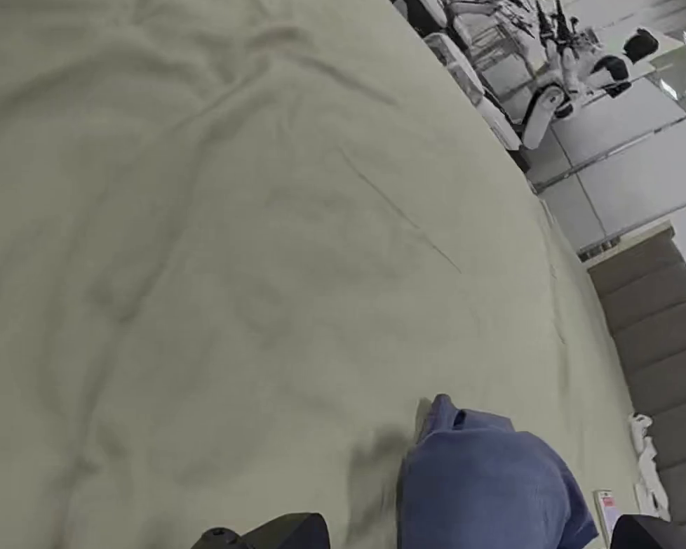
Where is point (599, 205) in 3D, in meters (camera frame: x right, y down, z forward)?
(2.017, -0.644, 2.755)

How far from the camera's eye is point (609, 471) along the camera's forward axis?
444 millimetres

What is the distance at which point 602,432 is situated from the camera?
0.500m

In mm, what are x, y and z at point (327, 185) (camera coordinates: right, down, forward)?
(-12, -58, 263)

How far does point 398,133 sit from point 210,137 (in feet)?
0.831

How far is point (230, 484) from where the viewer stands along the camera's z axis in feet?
0.401

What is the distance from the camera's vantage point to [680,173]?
227.1cm

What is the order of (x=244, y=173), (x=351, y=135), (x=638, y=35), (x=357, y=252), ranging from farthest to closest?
(x=638, y=35), (x=351, y=135), (x=357, y=252), (x=244, y=173)

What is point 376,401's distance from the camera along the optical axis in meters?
0.196

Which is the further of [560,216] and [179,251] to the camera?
[560,216]

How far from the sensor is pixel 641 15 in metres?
4.033

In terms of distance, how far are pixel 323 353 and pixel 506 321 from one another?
266 mm

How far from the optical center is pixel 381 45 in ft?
1.793

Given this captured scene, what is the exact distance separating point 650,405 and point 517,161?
6.816 feet

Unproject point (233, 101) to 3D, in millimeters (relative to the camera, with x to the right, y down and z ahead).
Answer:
(-71, -104, 229)

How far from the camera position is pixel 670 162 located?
239.6 centimetres

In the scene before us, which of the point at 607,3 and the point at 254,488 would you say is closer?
the point at 254,488

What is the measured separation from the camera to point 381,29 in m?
0.607

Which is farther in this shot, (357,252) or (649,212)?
(649,212)

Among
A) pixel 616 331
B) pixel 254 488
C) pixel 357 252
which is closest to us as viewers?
pixel 254 488

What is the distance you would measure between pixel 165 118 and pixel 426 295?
0.207 metres

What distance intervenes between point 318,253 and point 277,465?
0.117m

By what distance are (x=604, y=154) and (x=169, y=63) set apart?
3.842 metres
